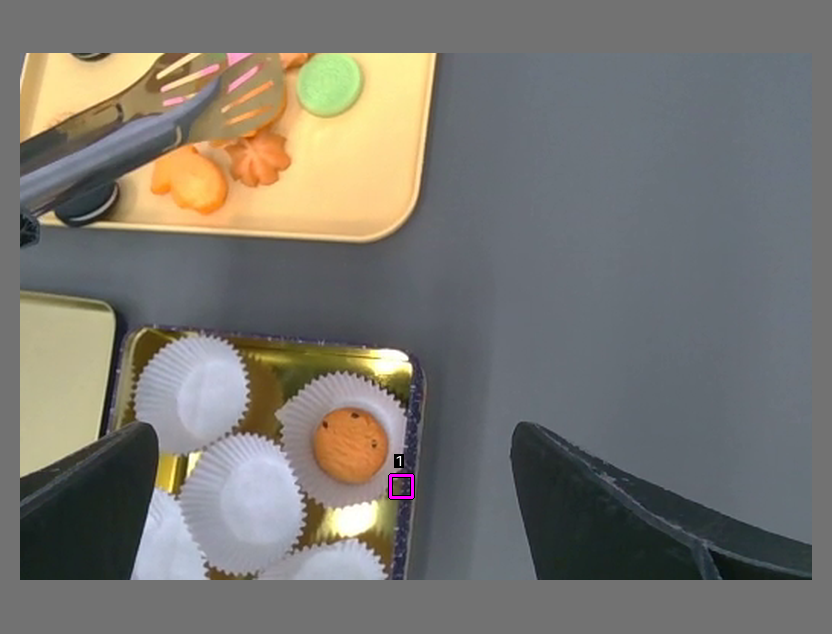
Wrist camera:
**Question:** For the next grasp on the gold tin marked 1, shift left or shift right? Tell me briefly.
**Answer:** The gold tin marked 1 lies to the gripper's right.

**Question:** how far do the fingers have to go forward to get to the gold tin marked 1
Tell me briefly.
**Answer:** The axial distance from the jaws to the gold tin marked 1 is 61 mm.

